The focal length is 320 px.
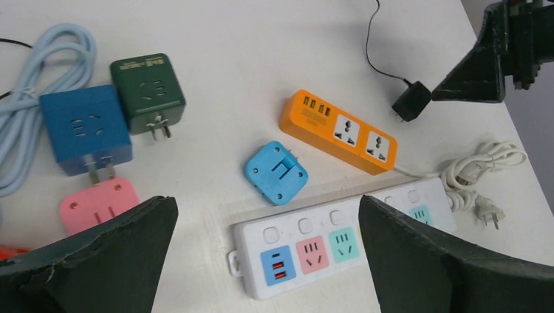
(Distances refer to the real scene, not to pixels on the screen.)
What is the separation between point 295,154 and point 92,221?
0.752 ft

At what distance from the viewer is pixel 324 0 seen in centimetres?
50.0

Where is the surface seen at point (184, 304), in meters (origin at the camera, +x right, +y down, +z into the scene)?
(-0.090, 0.146, 0.313)

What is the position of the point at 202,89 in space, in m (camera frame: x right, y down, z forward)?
(-0.085, -0.079, 0.378)

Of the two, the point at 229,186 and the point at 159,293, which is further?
the point at 229,186

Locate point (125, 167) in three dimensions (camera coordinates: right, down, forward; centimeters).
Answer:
(-15.1, 1.1, 32.2)

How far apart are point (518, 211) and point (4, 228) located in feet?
2.204

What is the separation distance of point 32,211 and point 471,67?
0.472 meters

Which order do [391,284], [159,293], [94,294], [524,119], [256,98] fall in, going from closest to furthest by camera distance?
[94,294]
[391,284]
[159,293]
[256,98]
[524,119]

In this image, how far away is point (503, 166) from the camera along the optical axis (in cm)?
50.2

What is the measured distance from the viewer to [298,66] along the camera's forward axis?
0.441 metres

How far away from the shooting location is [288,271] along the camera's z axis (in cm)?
32.3

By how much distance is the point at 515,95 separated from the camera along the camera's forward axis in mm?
610

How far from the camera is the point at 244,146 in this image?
1.241 ft

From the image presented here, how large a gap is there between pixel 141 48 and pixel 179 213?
0.192 metres

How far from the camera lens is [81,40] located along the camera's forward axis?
32.4cm

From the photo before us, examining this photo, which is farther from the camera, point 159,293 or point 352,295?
point 352,295

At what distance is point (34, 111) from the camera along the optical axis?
0.287 meters

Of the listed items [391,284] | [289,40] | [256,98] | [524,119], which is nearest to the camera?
[391,284]

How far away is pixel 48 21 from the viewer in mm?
332

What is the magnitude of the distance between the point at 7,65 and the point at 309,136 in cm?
31.9

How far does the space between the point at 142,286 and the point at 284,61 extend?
370 millimetres

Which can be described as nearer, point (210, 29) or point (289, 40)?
point (210, 29)
